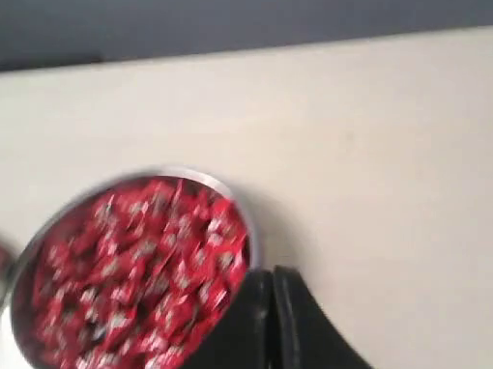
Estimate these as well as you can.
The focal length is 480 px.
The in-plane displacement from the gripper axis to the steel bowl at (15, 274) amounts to 23.2 cm to the left and 16.7 cm down.
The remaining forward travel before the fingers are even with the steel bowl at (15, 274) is 28.0 cm.
